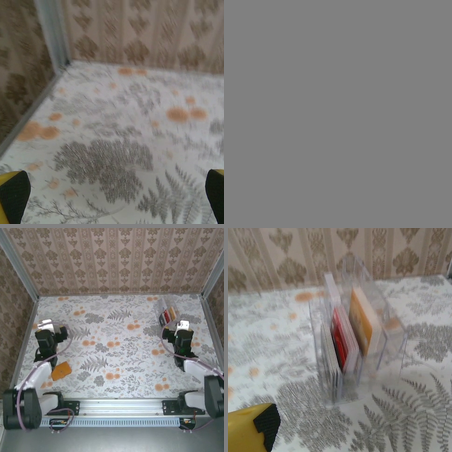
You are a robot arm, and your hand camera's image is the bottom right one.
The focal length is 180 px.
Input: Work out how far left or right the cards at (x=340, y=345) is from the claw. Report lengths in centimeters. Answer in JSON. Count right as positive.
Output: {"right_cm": -3.0}
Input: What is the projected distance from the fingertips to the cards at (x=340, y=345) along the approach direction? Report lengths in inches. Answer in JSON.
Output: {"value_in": 4.9}
